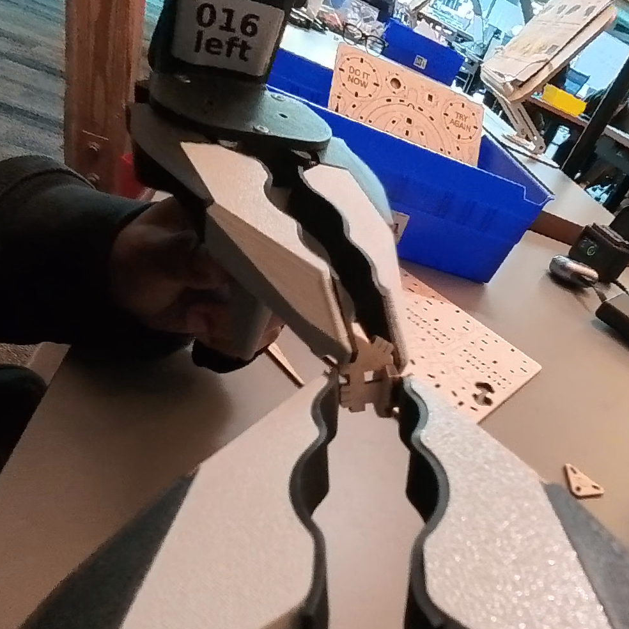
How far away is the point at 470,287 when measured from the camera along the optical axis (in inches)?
21.06

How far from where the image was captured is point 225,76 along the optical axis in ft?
0.824

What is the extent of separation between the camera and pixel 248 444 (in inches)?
3.97

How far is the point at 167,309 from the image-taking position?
25.4cm

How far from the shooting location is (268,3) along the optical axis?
229 mm

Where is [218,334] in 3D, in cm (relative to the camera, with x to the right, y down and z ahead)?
(-4.3, 1.3, 25.0)

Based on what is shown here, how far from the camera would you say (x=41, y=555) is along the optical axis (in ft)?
0.603

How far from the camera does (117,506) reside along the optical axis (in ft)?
0.686

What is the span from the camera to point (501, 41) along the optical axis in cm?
496.0

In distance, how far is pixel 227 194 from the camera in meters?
0.180
